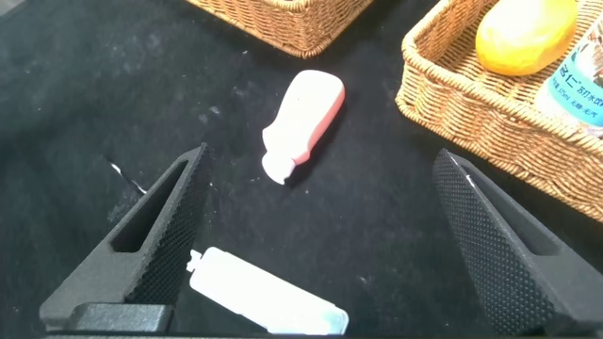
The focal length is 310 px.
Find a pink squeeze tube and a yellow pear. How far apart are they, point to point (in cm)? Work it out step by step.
Pink squeeze tube: pixel (315, 94), depth ≈ 29.0 cm
Yellow pear: pixel (526, 29), depth ≈ 23.8 cm
Difference across the image ≈ 16.8 cm
Depth difference = 29.0 - 23.8 = 5.2 cm
Straight-line distance = √(difference across the image² + depth difference²) = √(16.8² + 5.2²) = 17.6 cm
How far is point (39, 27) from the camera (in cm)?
50.3
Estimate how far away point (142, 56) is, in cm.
41.4
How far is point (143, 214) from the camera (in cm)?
9.0
